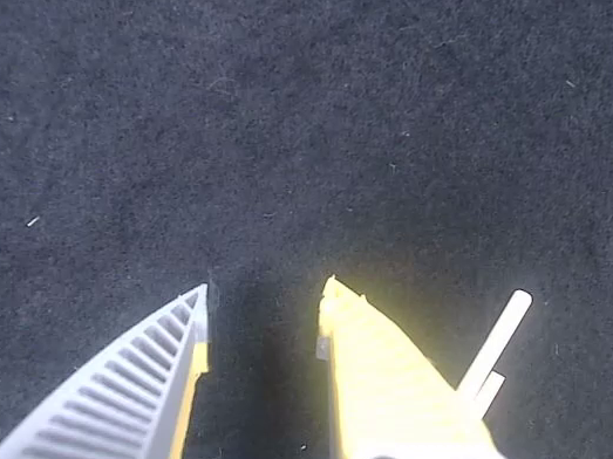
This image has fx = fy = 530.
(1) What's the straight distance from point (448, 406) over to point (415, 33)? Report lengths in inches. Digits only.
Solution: 4.2
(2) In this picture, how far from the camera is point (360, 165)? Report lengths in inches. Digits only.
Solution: 6.0
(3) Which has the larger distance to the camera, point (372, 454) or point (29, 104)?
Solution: point (29, 104)
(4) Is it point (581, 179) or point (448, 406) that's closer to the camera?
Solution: point (448, 406)
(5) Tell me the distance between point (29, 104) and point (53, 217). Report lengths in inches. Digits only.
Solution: 1.1
